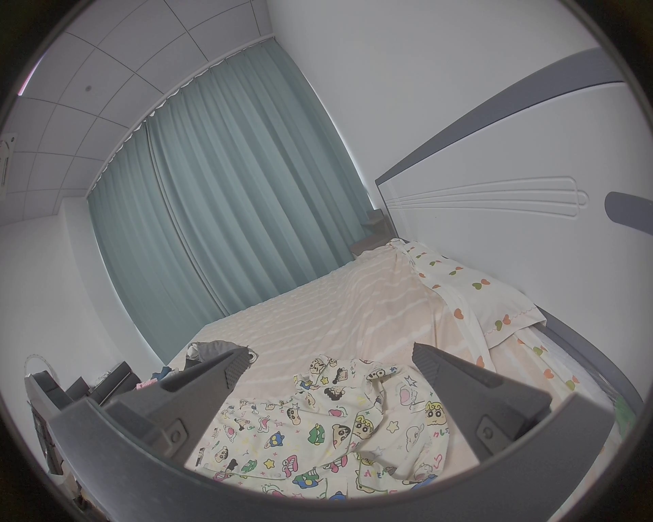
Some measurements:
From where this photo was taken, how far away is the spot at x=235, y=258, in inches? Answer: Roughly 58.8 inches.
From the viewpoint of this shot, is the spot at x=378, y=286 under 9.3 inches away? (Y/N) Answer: N.
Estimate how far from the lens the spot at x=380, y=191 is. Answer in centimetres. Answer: Roughly 112.8 centimetres.
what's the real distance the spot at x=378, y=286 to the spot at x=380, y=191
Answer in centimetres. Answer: Roughly 81.7 centimetres.
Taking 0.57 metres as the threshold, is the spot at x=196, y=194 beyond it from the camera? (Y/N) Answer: Y.
